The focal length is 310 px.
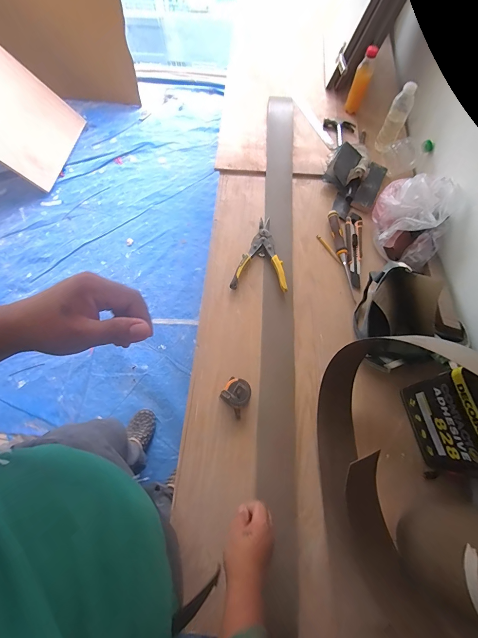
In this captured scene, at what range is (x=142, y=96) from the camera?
6.847ft

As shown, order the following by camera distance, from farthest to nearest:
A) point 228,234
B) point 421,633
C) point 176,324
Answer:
point 176,324, point 228,234, point 421,633

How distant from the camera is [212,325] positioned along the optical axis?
2.514ft

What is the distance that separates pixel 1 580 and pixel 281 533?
0.56m

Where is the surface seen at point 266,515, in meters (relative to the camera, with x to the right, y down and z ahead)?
(0.046, 0.321, 0.502)

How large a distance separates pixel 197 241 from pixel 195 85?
1.29 m

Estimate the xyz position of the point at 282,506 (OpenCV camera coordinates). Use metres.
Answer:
(0.091, 0.391, 0.642)

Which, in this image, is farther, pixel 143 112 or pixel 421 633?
pixel 143 112

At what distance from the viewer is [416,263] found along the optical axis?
0.80 meters

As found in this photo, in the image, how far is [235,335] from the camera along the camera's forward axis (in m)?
0.75

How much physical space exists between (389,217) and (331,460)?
62.5 centimetres

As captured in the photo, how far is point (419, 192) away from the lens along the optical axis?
29.44 inches

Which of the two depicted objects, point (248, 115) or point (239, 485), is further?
point (248, 115)

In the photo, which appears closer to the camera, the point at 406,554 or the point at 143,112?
the point at 406,554

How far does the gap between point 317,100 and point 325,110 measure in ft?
0.23

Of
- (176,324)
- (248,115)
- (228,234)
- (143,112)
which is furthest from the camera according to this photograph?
(143,112)

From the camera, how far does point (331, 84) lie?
108.5cm

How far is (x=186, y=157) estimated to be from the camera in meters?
1.89

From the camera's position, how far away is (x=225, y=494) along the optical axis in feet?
2.05

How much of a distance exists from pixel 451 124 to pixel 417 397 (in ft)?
2.50

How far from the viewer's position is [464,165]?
2.692 feet

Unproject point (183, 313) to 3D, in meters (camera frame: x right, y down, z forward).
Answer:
(-0.268, -0.025, 1.493)

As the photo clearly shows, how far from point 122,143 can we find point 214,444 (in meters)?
1.96
